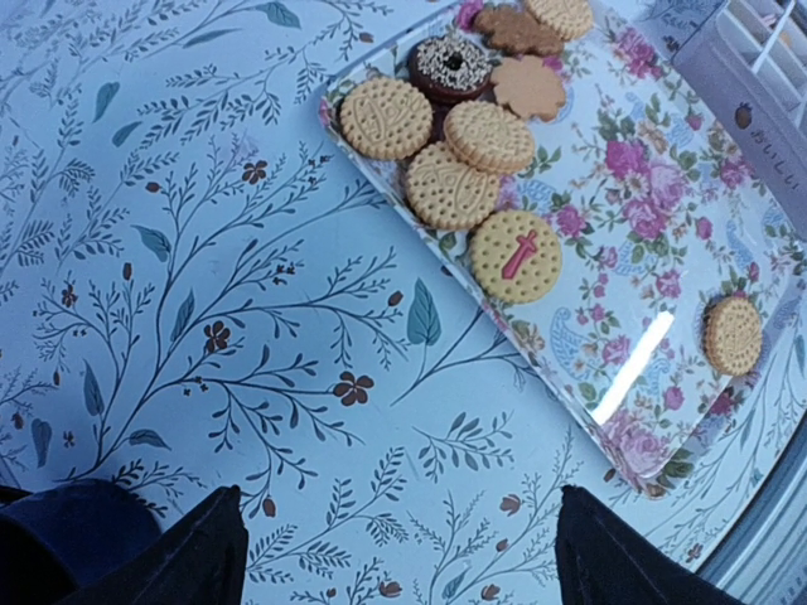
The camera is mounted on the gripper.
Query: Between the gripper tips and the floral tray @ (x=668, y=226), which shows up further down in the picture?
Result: the gripper tips
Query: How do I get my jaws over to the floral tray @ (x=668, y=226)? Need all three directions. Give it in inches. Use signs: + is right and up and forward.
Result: (6.3, 1.2, 6.1)
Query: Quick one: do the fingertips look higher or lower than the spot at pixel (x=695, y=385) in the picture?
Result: lower
